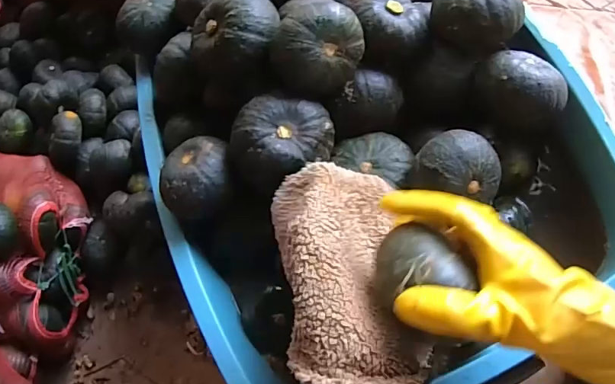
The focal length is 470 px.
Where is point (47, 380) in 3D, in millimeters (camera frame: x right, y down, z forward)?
(-540, 343, 779)

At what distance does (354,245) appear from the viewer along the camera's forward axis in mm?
358

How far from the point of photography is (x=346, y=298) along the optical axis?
12.27 inches

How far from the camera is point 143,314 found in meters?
0.800

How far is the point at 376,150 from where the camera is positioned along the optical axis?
0.465m

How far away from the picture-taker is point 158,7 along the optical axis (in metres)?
0.539

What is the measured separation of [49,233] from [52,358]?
236mm

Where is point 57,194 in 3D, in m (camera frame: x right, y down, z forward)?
(-0.460, -0.007, 0.769)

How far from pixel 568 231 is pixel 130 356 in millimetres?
744

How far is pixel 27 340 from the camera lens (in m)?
0.693

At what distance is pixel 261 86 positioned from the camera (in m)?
0.537

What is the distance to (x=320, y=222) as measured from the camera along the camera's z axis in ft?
1.107

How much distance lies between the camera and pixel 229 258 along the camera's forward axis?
1.721ft

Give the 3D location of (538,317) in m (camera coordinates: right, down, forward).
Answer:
(0.137, 0.075, 0.250)
